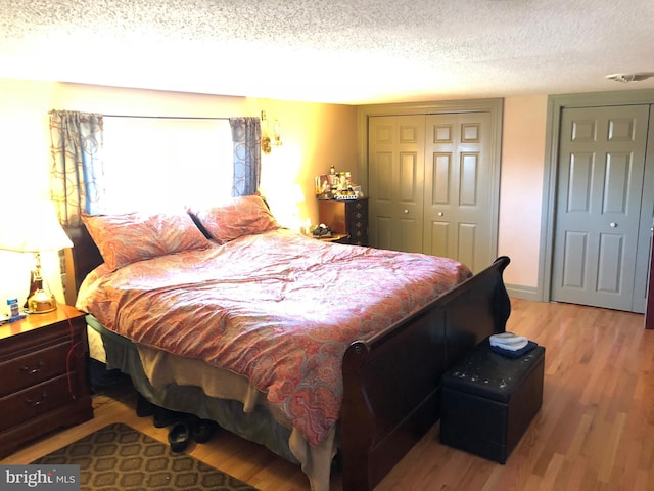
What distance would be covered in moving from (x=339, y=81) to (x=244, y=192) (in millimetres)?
1431

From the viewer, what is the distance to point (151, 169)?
4.02m

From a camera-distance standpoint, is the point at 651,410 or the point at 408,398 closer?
the point at 408,398

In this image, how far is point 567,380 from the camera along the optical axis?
3.51 meters

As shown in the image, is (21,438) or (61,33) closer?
(61,33)

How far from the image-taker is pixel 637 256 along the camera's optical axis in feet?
15.5

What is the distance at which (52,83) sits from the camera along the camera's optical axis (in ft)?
11.1

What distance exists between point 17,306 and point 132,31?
176 cm

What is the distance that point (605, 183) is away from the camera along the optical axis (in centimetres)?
478

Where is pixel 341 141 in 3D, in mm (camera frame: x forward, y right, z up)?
(5836, 161, 1127)

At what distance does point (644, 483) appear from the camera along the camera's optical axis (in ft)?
8.08

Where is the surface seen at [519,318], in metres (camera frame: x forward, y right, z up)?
(4.72, 1.69, -0.64)

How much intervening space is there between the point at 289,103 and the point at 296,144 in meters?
0.39

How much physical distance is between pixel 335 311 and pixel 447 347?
0.73 metres

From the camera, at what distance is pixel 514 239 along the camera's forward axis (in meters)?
5.30

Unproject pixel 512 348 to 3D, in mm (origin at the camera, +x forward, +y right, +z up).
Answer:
(3008, 1039, -575)

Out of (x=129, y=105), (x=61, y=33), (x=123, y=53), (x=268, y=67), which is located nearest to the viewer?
(x=61, y=33)

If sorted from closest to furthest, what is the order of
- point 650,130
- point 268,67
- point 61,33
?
point 61,33 < point 268,67 < point 650,130

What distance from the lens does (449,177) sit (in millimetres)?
5570

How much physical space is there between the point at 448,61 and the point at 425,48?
43 centimetres

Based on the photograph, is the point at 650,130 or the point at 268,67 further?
the point at 650,130

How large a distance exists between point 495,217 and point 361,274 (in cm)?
252

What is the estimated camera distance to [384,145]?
19.4 feet
